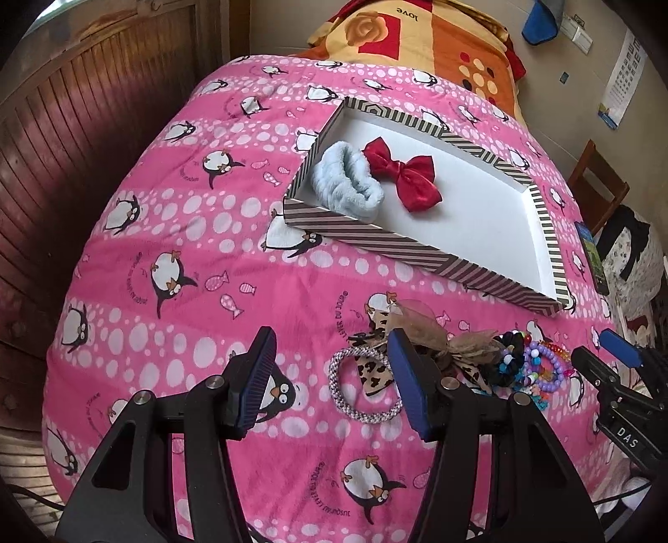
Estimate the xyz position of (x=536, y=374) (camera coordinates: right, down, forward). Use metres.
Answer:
(0.208, 0.101, 0.183)

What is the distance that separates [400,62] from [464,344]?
0.538m

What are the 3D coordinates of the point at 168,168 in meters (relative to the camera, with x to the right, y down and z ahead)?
(-0.187, -0.122, 0.236)

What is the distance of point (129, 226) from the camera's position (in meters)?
0.200

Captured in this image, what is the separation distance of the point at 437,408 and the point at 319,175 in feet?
0.638

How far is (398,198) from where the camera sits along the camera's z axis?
26.5 centimetres

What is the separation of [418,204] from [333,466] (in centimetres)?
24.6

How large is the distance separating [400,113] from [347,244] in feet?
0.744

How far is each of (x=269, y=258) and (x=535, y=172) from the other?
20.44 inches

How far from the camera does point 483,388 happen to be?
0.173m

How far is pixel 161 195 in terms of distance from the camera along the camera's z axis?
0.721ft

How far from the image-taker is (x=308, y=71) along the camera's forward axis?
0.372m

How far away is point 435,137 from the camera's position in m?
0.315

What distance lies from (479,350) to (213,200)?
0.274m

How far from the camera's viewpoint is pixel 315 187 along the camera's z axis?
0.752 ft

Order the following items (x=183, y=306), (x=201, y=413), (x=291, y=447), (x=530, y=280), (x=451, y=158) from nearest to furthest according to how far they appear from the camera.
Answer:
(x=201, y=413), (x=291, y=447), (x=183, y=306), (x=530, y=280), (x=451, y=158)

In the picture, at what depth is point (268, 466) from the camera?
0.140m

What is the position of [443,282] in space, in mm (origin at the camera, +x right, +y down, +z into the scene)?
(107, 9, 229)

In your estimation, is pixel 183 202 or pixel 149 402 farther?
pixel 183 202

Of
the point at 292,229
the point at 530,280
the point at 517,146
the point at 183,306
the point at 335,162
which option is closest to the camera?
the point at 183,306

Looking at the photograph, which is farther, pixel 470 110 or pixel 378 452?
pixel 470 110

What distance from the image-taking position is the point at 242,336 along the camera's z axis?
0.179m

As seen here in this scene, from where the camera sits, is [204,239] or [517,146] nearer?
[204,239]
